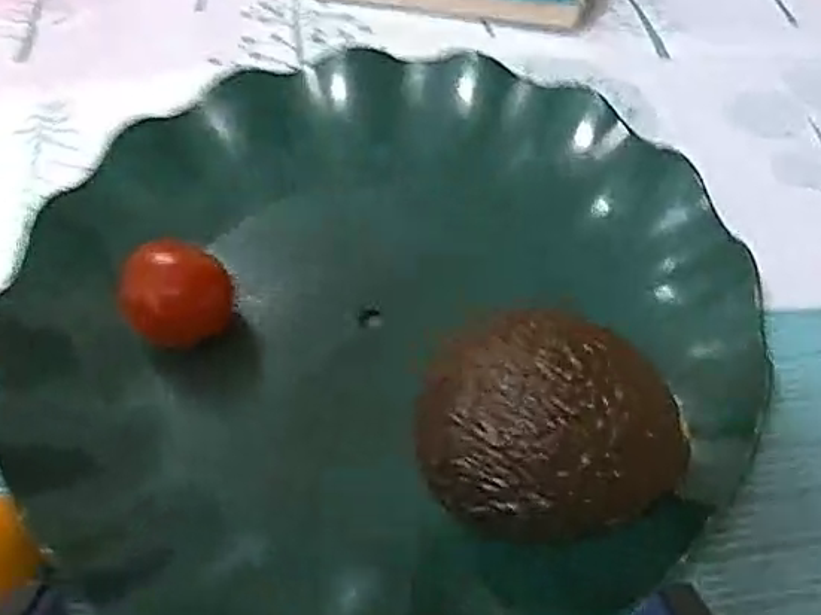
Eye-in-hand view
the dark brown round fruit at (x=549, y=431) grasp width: 63 millimetres
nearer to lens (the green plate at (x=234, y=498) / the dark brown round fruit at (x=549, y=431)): the dark brown round fruit
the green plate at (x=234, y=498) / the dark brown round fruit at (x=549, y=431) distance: 96 millimetres
